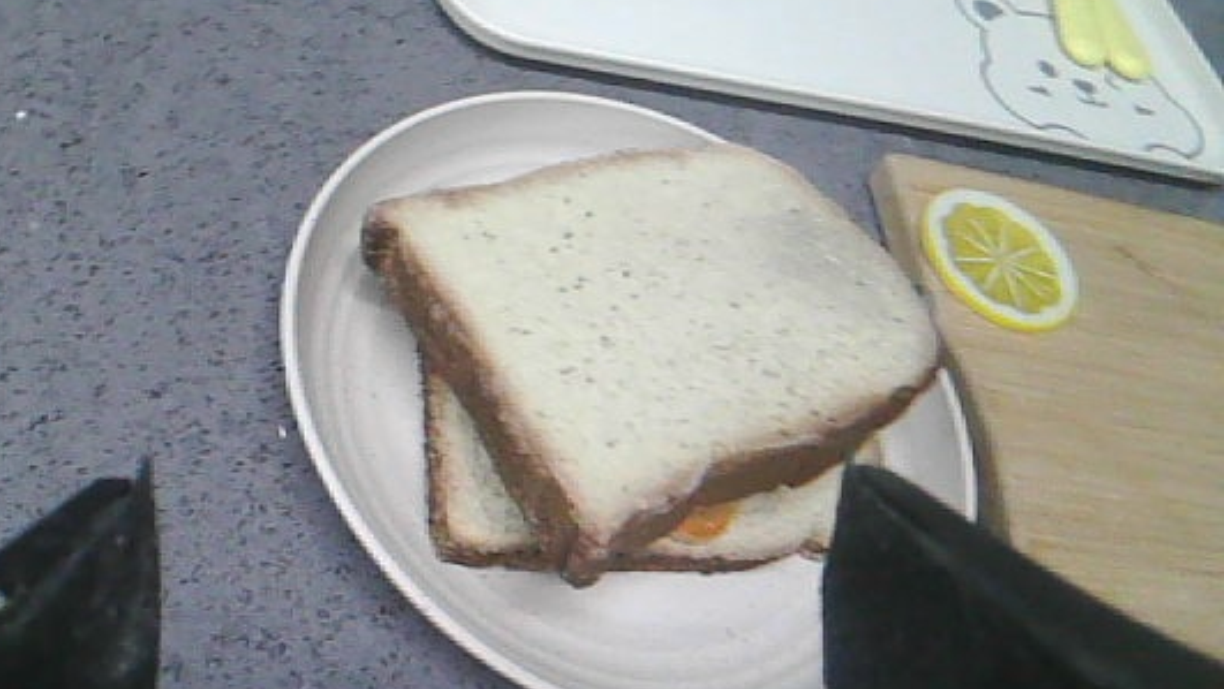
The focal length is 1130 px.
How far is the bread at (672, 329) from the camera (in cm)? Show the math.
True span ≈ 10.5 cm
Opposite edges: (571, 164), (770, 488)
Span in the image = √((770 − 571)² + (488 − 164)²) = 380 px
Depth = focal length × true span ÷ span in the image = 1130 × 10.5 ÷ 380 = 31.2 cm
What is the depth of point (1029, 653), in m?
0.08
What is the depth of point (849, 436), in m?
0.28
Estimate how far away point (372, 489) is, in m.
0.28
